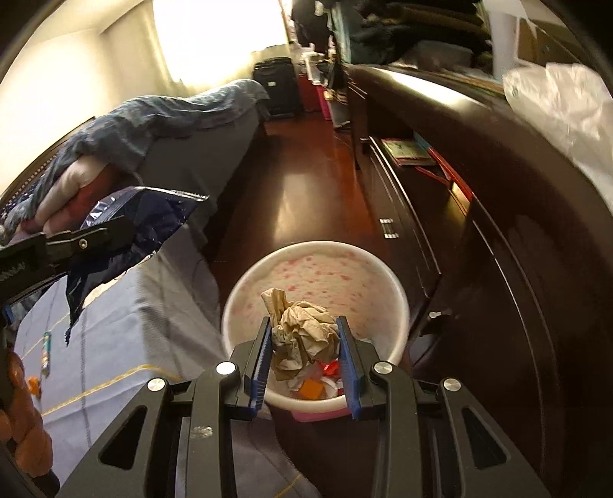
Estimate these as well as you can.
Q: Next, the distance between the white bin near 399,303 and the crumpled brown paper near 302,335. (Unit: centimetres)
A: 17.5cm
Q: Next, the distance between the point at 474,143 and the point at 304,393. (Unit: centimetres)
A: 46.1cm
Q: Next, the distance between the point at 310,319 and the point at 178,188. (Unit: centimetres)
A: 78.1cm
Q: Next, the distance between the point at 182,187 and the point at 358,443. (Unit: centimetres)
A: 94.5cm
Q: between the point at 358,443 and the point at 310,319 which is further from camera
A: the point at 358,443
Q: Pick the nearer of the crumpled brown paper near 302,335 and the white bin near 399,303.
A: the crumpled brown paper
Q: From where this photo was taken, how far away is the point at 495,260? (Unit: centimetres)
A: 17.0cm
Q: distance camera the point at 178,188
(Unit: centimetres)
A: 70.0cm
